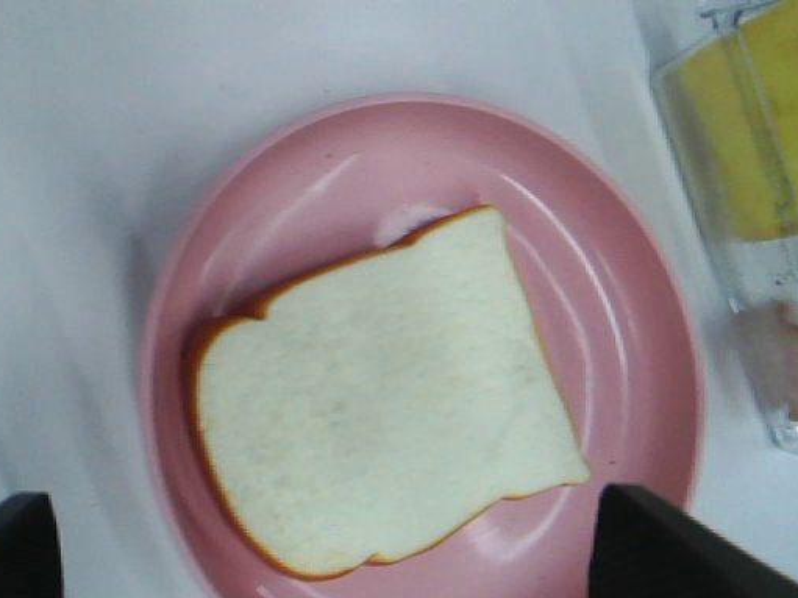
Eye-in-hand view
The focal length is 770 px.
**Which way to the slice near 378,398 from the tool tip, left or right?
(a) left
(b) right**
b

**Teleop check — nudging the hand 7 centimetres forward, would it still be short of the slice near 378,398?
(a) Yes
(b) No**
a

